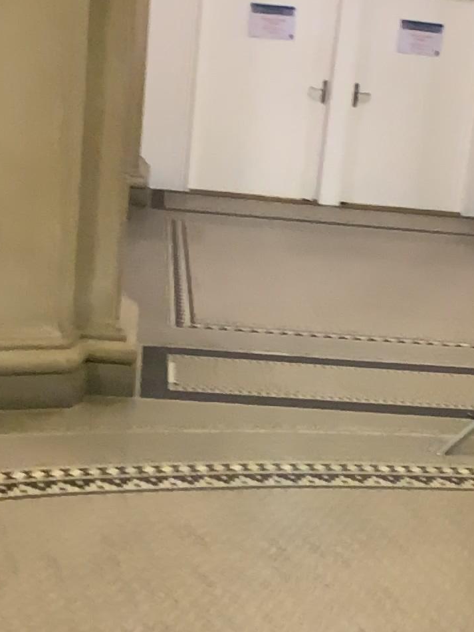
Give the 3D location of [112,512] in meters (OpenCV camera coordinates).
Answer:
(-0.39, 0.62, 3.31)

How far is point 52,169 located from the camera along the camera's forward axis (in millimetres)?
4009

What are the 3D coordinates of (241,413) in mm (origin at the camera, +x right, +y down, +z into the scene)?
(19, 394, 4259)

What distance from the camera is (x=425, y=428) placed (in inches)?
168

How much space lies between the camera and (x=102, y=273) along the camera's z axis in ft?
14.3

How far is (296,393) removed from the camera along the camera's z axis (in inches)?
178

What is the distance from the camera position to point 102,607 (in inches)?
109

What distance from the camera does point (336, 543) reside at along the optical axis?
10.6ft

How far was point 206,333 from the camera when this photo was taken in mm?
4982

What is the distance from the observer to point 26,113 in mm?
3889

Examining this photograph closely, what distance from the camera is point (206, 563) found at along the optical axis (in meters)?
3.06
